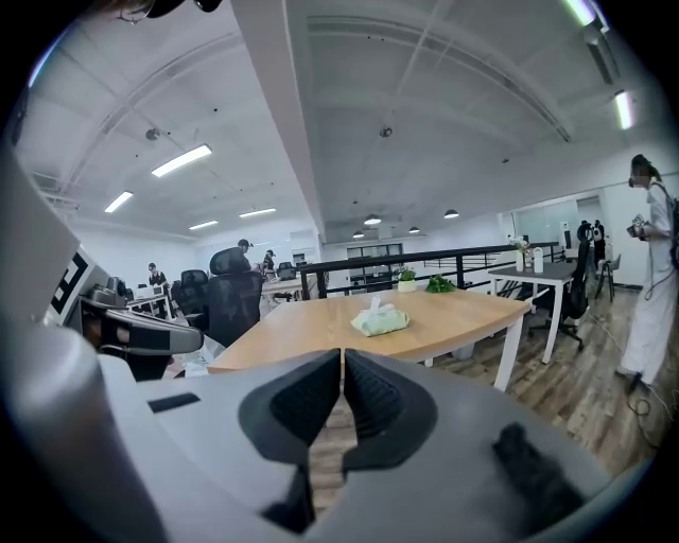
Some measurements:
(1) Compute the depth of the spot at pixel 328,327 in camera coordinates.
Solution: 0.6 meters
(2) Judging from the image, how far is the spot at pixel 316,146 from the white tuft at 375,304?
Solution: 3.7 meters
(3) In this picture, how far from the camera is the white tuft at 375,304?
Solution: 0.5 meters
(4) Who's farther from the camera here, the spot at pixel 450,173 or the spot at pixel 335,249?
Solution: the spot at pixel 335,249
(5) Is the spot at pixel 316,146 nearer than 2 meters to the camera or not?
Solution: no
